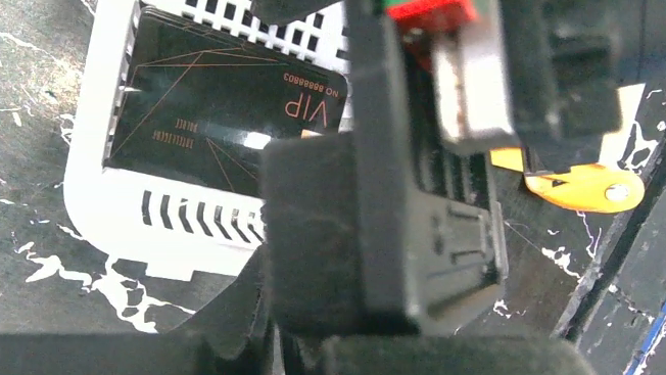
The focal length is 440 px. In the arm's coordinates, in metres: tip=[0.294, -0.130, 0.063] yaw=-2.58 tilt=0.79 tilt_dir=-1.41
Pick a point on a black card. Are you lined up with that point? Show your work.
Black card: at (221, 95)
Where the gripper would land, going straight down: (237, 229)
Offset right in the picture ≈ -0.009 m
Offset up in the picture ≈ 0.055 m
Picture right, in the arm's axes = (cos(yaw), sin(yaw)) = (cos(-2.58), sin(-2.58)) = (-0.846, -0.533)
Picture up, in the arm's axes = (-sin(yaw), cos(yaw)) = (0.533, -0.846)
Move = offset right · picture right + offset up · picture up = -0.009 · (-0.846, -0.533) + 0.055 · (0.533, -0.846) = (0.037, -0.042) m
Target = tip + move = (0.294, -0.130) + (0.037, -0.042) = (0.331, -0.172) m
Length of the move = √(0.037² + (-0.042)²) = 0.056 m
Lined up (within 0.02 m)? 0.056 ≥ 0.02, so no
